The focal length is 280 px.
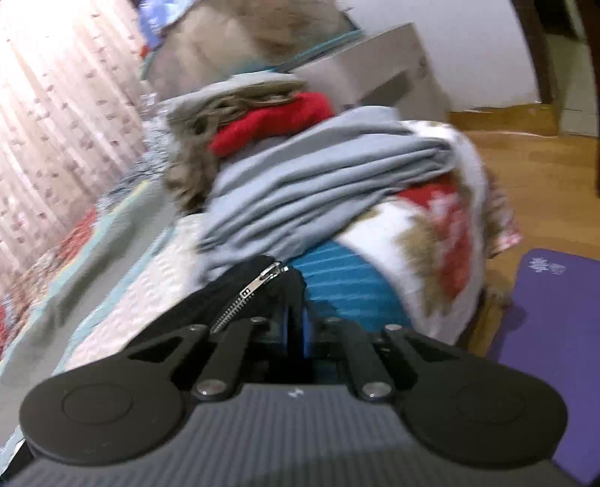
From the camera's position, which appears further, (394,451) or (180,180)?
(180,180)

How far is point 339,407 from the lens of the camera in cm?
5.0

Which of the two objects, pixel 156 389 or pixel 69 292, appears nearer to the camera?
pixel 156 389

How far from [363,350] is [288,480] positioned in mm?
46

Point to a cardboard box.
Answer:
(375,64)

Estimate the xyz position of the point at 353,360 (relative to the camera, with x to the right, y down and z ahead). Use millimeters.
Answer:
(16, 31, 67)

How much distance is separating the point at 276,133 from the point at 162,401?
0.28 metres

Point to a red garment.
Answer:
(277, 119)

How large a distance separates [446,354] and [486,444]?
0.125 feet

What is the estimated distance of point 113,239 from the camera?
0.55 m

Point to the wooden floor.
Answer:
(525,169)

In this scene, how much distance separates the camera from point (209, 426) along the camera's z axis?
4.4 cm

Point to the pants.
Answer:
[233,296]

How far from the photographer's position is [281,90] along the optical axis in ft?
0.89

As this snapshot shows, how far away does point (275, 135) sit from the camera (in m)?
0.28

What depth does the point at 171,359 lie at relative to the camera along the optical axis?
0.216 ft

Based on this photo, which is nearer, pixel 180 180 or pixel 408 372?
pixel 408 372

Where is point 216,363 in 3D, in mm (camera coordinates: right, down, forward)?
(-19, 31, 66)

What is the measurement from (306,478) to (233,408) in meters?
0.02

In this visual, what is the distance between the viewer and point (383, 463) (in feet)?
0.11

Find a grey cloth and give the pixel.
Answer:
(318, 187)

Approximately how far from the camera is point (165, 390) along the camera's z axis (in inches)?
2.05

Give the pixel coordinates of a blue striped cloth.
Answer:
(336,289)
